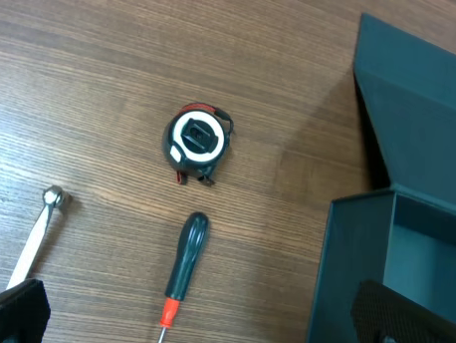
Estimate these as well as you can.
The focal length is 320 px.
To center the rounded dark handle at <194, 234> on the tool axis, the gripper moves 6 mm to the left and 91 mm down.
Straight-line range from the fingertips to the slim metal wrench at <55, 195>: 187 mm.
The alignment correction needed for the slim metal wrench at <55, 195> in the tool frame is 111 mm to the left and 46 mm down.
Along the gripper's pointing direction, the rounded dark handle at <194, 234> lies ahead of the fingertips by 158 mm.
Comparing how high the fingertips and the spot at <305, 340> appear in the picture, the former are higher.
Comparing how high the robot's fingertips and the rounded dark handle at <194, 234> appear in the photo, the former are lower.
